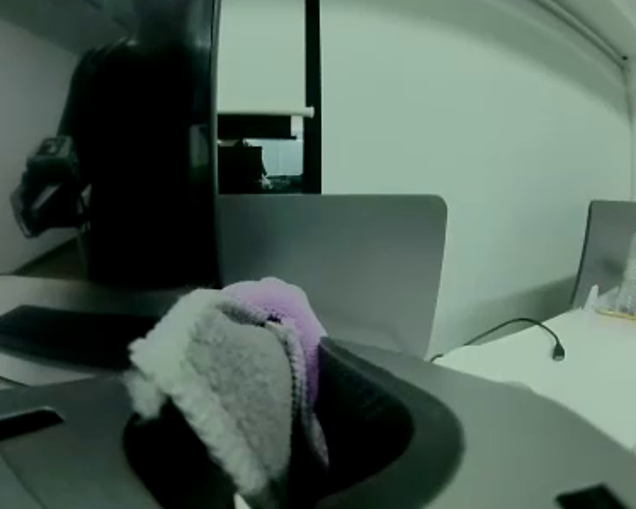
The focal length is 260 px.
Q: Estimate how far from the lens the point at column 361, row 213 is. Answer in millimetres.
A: 274 mm
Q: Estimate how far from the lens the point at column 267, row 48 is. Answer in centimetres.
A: 45 cm
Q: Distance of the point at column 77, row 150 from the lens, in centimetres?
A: 10 cm
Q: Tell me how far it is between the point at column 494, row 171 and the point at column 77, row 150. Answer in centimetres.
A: 85 cm
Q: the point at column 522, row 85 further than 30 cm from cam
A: yes
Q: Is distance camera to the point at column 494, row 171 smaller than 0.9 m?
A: yes
